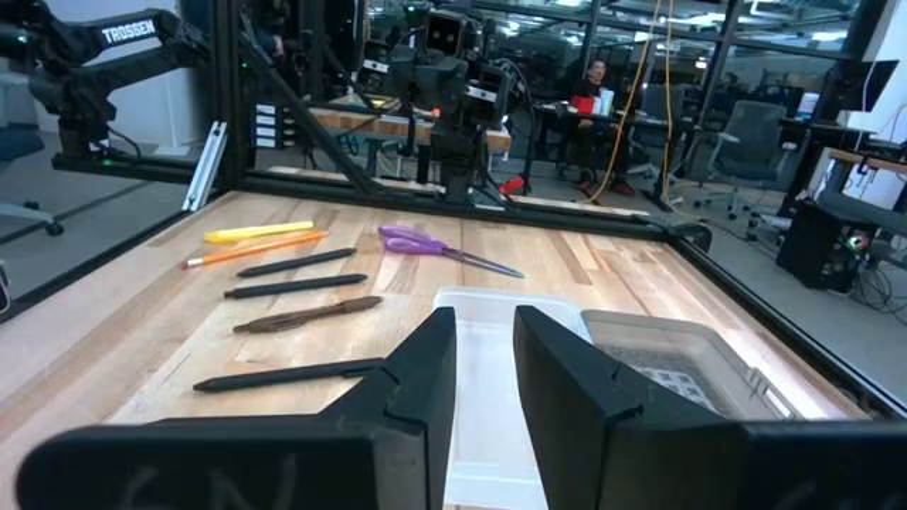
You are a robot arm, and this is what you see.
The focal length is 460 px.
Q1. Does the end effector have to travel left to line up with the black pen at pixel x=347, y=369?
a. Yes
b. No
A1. a

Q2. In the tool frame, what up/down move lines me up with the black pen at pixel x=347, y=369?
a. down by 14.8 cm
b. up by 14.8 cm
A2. a

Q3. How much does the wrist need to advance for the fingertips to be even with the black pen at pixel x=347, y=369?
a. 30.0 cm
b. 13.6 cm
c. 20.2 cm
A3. c

